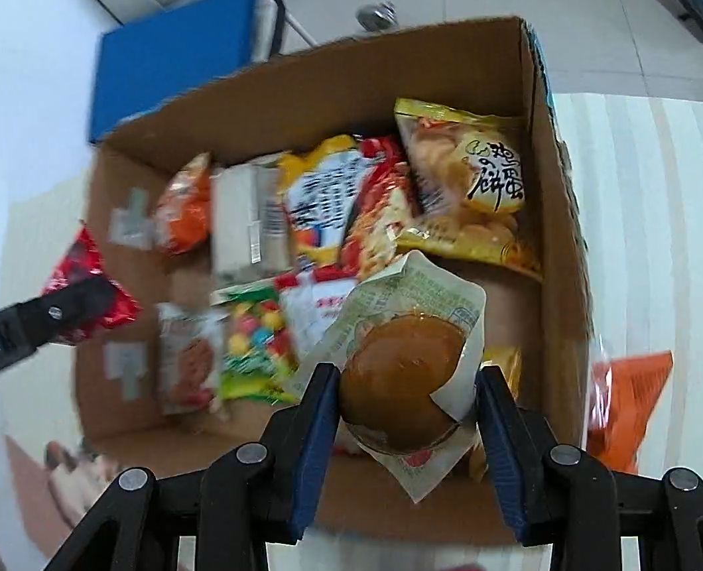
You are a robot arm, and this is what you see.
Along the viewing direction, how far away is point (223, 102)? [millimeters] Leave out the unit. 263
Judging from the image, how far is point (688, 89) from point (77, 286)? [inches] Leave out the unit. 57.2
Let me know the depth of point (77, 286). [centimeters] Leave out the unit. 21.2
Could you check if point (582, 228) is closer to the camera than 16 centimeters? No.
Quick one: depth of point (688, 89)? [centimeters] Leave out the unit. 82.1
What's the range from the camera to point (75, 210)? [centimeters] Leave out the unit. 45.4
